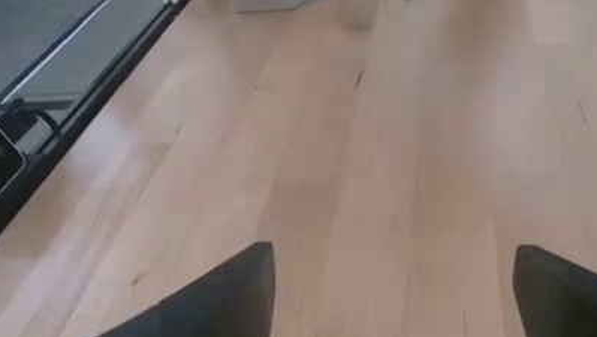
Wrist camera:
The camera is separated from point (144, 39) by 54.1 cm.
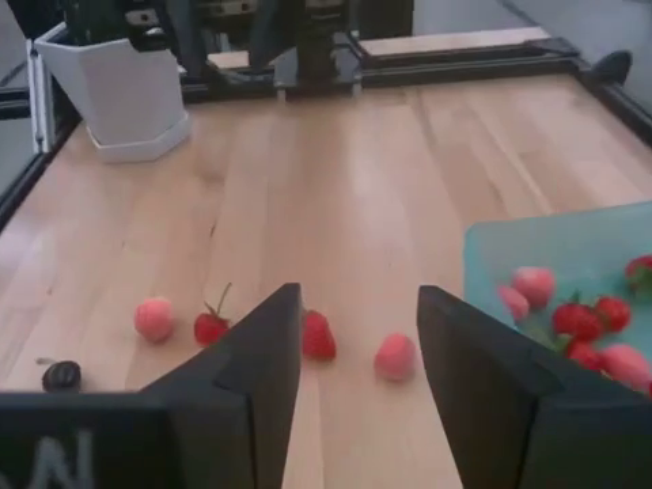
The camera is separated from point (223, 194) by 47.8 cm.
